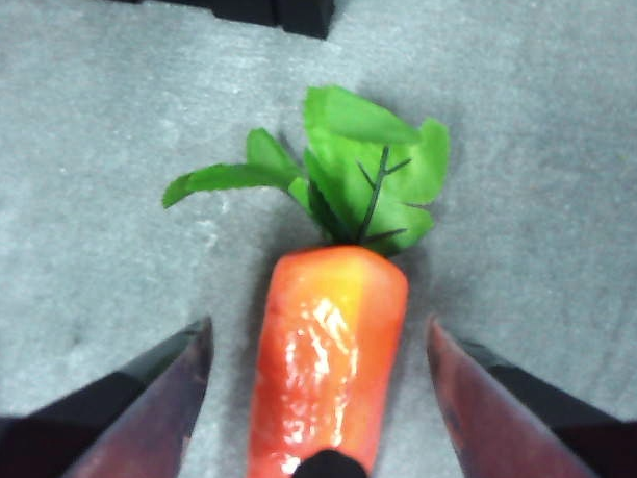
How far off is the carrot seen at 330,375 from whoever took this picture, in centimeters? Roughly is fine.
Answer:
around 12 cm
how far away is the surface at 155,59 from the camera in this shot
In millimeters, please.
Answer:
around 173 mm
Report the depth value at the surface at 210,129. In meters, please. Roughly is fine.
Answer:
around 0.17 m
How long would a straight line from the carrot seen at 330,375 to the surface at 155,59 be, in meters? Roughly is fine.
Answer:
around 0.13 m
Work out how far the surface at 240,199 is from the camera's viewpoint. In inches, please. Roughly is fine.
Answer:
around 6 in
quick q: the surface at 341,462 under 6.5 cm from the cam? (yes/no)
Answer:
no
